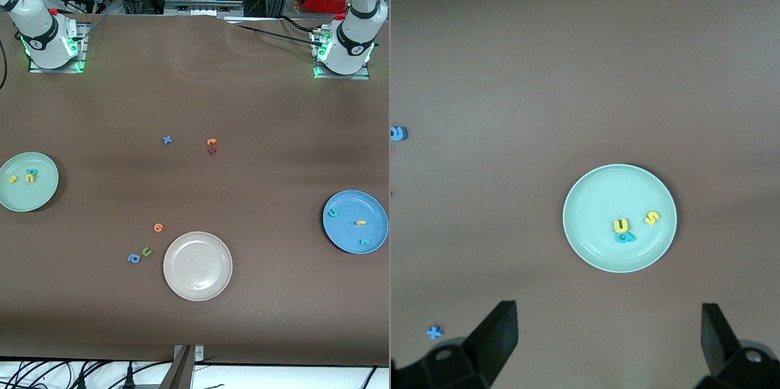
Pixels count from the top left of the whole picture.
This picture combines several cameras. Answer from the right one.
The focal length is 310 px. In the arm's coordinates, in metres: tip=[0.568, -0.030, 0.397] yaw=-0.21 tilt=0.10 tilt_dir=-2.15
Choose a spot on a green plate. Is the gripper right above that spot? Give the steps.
Green plate: pixel (588, 206)
Spot straight below the gripper: (632, 183)
Gap right in the picture: about -0.079 m
Gap up in the picture: about -0.042 m
Picture right, in the arm's axes = (cos(yaw), sin(yaw)) = (cos(-0.21), sin(-0.21)) = (0.978, -0.208)
Picture up, in the arm's axes = (-sin(yaw), cos(yaw)) = (0.208, 0.978)
Move = gap right * picture right + gap up * picture up = -0.079 * (0.978, -0.208) + (-0.042) * (0.208, 0.978) = (-0.086, -0.025) m
Goal = tip + move = (0.568, -0.030) + (-0.086, -0.025) = (0.482, -0.055) m
Length of the move = sqrt((-0.086)^2 + (-0.025)^2) = 0.090 m
Lined up (within 0.02 m)? 0.090 >= 0.02, so no
